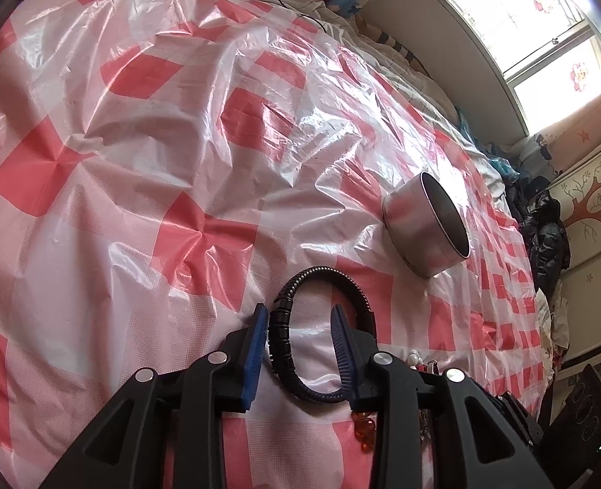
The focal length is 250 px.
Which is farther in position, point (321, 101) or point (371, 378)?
point (321, 101)

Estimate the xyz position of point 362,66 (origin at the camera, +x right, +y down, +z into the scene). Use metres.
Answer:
(0.143, -0.404, 0.443)

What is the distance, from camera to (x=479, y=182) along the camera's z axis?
619mm

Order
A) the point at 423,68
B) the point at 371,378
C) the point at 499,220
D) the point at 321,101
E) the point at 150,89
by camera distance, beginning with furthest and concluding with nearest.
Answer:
the point at 423,68, the point at 499,220, the point at 321,101, the point at 150,89, the point at 371,378

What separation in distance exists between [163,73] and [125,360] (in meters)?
0.186

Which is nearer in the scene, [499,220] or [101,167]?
[101,167]

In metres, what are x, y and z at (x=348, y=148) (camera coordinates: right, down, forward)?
(0.046, -0.092, 0.221)

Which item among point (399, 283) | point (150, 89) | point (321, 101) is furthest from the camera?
point (321, 101)

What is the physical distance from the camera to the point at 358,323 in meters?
0.149

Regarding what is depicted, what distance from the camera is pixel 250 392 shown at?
0.069 m

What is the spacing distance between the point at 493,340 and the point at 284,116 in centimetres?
45.1

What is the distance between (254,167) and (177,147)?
53mm

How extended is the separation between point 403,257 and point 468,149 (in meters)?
0.770

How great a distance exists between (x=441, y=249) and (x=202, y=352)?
0.194m

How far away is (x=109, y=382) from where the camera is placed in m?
0.054

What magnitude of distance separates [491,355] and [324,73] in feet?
1.671

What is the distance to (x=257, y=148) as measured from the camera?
6.31 inches

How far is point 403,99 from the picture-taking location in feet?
1.637

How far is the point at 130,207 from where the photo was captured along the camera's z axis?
0.097m

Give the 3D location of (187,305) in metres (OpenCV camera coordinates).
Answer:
(-0.048, 0.026, 0.095)

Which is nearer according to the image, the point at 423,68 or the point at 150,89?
the point at 150,89

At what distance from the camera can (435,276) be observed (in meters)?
0.237

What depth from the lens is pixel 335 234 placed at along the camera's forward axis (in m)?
0.171
